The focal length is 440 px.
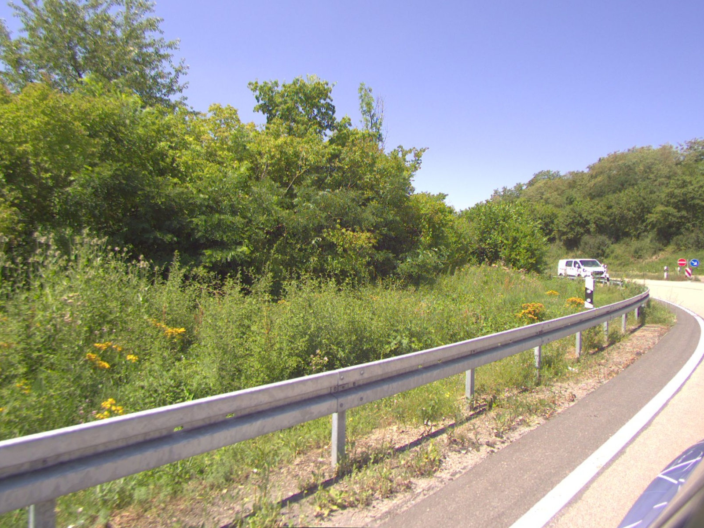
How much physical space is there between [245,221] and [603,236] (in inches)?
2941

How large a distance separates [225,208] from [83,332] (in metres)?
6.31

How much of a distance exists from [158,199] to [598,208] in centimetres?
7972

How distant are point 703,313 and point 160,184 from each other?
1553cm

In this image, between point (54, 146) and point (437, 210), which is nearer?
point (54, 146)

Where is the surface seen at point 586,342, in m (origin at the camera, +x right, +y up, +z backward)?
(4.17, -1.34, -8.13)

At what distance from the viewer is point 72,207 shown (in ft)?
30.7

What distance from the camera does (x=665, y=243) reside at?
208 ft

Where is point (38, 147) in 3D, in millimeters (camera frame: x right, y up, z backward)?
(-5713, 2043, -7549)

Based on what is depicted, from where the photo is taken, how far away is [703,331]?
33.5 ft

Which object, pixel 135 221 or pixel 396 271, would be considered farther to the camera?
pixel 396 271

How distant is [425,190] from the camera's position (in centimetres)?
2518

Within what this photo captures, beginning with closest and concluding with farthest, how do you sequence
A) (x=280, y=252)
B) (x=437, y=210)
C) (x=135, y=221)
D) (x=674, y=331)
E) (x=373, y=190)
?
1. (x=135, y=221)
2. (x=674, y=331)
3. (x=280, y=252)
4. (x=373, y=190)
5. (x=437, y=210)

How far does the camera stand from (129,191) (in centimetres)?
1002

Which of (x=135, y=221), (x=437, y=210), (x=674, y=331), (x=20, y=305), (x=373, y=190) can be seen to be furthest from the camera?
(x=437, y=210)

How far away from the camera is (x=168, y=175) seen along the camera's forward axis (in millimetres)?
10389

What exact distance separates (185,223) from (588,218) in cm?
8244

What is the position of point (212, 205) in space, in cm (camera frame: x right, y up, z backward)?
(-344, 139, -1049)

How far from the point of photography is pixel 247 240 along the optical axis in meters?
12.0

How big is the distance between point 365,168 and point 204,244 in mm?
6551

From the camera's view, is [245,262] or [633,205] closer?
[245,262]

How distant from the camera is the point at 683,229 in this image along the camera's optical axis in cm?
6170

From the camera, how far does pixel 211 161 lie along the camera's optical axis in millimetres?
13020
